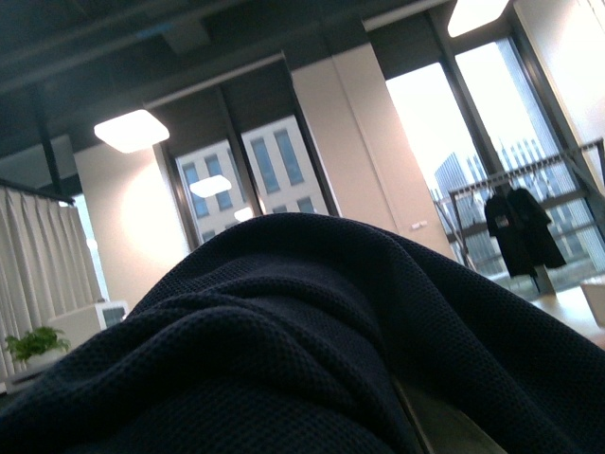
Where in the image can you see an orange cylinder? I can't see the orange cylinder here.
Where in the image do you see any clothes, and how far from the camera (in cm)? (284,352), 6.4 centimetres
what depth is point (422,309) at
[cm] Somewhere near 7.8 centimetres.
